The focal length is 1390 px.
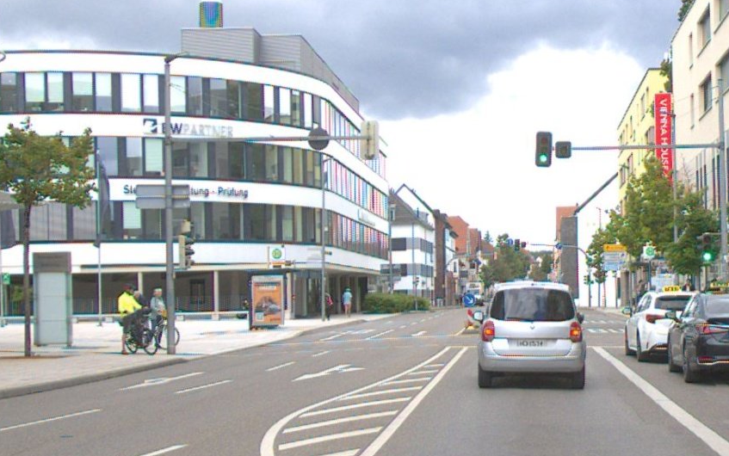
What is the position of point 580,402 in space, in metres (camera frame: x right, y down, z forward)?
(2.86, 2.20, 18.23)

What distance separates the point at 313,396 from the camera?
64.8ft

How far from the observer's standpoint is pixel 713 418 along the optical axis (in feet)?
51.9

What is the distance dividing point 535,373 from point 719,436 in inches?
279

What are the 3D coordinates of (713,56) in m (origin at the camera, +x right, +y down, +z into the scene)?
(15.88, -7.53, 62.37)

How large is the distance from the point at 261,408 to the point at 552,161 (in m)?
25.9

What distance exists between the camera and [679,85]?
76.6 m

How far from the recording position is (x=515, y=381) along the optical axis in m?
21.9

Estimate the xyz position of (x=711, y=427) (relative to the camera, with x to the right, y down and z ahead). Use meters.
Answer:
(3.77, 2.07, 14.77)

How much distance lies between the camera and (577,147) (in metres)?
42.9

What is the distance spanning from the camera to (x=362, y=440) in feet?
44.1

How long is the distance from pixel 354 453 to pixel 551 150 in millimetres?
31221

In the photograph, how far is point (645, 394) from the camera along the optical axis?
1959cm

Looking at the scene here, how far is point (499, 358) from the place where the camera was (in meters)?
20.3

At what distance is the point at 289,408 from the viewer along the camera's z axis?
58.8 feet

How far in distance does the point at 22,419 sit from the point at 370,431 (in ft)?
20.2
